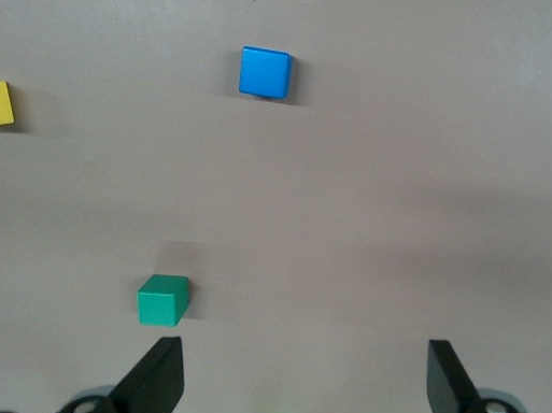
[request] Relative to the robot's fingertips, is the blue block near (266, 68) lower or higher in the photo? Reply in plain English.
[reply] The blue block near (266, 68) is higher in the photo.
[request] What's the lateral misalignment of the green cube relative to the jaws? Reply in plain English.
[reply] Estimate: 8.2 inches to the left.
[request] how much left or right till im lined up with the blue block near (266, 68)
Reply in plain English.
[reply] 2.5 inches to the left, more or less.
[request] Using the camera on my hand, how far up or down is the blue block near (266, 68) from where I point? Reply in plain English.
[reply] Go 6.6 inches up.
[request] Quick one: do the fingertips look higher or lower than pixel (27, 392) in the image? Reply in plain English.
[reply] In the image, the fingertips appear higher than pixel (27, 392).
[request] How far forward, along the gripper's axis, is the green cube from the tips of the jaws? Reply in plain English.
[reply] 14.3 inches or so.
